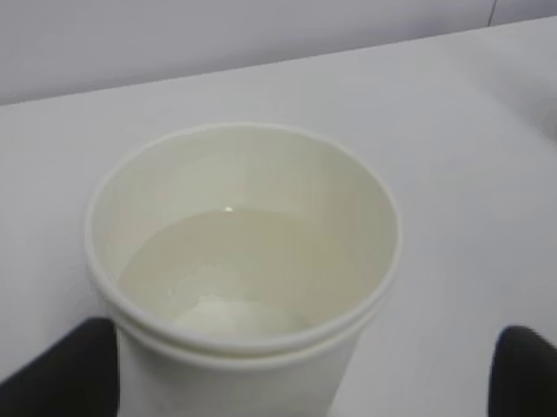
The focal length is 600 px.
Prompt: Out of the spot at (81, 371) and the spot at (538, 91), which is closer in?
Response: the spot at (81, 371)

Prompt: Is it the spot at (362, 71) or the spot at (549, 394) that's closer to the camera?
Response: the spot at (549, 394)

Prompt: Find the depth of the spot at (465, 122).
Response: 36.7 centimetres

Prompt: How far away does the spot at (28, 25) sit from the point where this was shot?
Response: 33.9 centimetres

